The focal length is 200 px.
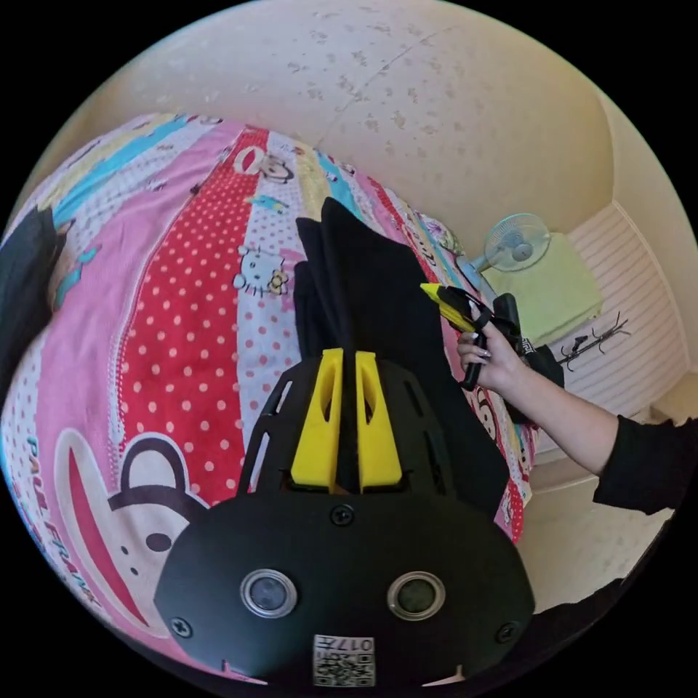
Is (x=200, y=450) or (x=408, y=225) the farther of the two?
(x=408, y=225)

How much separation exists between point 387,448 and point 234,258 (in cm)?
23.8

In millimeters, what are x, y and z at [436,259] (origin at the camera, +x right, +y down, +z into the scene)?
(354, -401, 756)

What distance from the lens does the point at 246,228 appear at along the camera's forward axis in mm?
224

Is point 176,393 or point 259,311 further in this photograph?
point 259,311

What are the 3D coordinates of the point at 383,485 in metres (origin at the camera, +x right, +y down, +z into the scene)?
(0.011, 0.043, 0.061)

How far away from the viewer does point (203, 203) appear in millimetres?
198

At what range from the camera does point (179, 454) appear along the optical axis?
101 millimetres

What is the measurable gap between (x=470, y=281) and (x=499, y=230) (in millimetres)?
337

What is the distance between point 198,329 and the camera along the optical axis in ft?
0.47

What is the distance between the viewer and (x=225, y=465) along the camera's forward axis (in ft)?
0.39

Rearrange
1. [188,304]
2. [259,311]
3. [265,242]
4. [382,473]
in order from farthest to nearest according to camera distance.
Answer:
[265,242], [259,311], [188,304], [382,473]

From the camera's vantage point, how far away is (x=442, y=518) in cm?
4.4

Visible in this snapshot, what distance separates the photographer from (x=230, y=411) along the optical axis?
13.7 cm

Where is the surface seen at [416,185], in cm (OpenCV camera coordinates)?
(35.1, -92.3, 84.9)

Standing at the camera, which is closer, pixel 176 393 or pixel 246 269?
pixel 176 393

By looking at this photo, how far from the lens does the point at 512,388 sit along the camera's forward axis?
0.25 meters

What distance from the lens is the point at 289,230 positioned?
269 millimetres

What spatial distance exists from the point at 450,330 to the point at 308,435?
505mm

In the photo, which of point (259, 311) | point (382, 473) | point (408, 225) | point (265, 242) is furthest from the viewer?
point (408, 225)

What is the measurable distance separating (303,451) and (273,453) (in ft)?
0.04

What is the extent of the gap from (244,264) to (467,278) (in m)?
1.16

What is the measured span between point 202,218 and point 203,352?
19.8 cm
